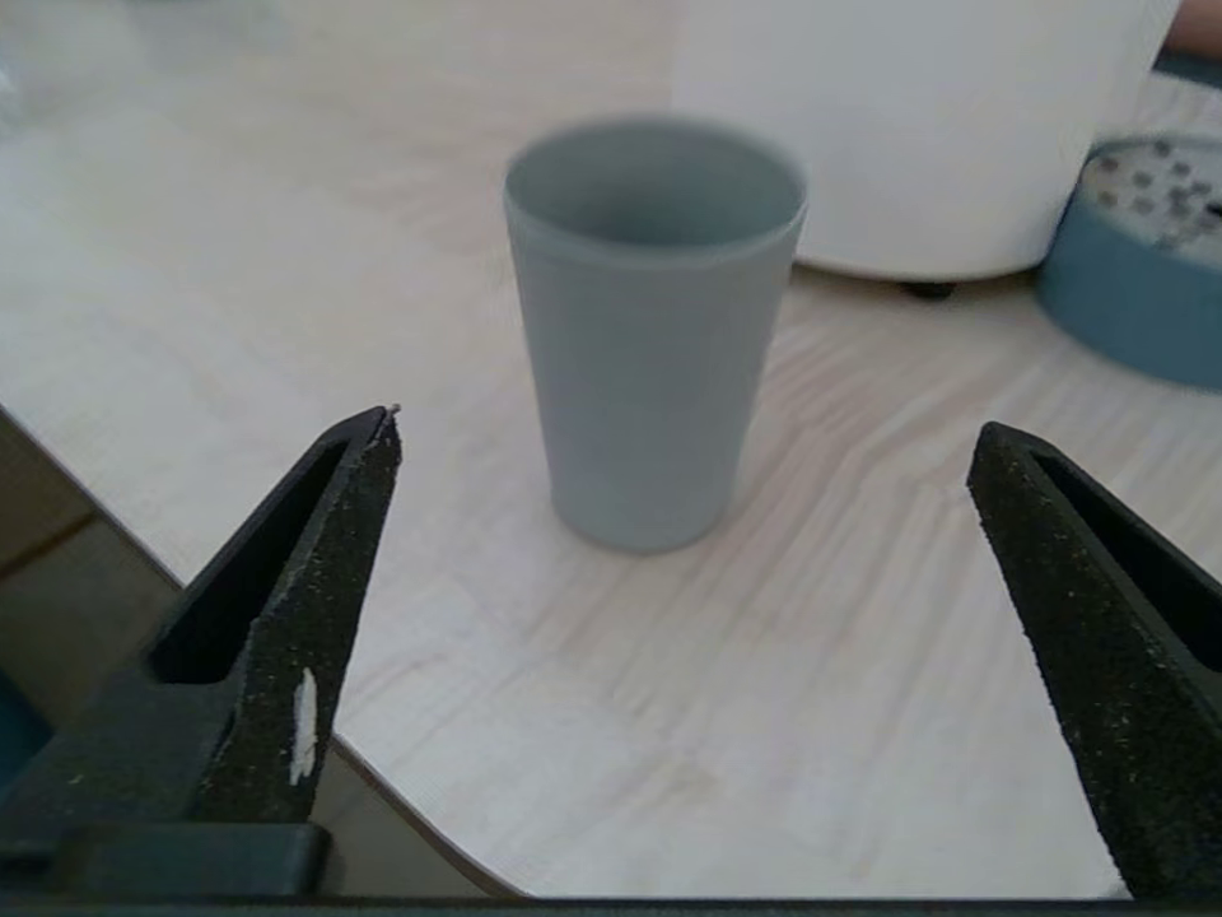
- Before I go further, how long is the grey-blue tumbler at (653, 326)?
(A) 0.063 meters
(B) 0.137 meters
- (B) 0.137 meters
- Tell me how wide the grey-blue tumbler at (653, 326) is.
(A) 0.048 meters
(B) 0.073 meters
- (B) 0.073 meters
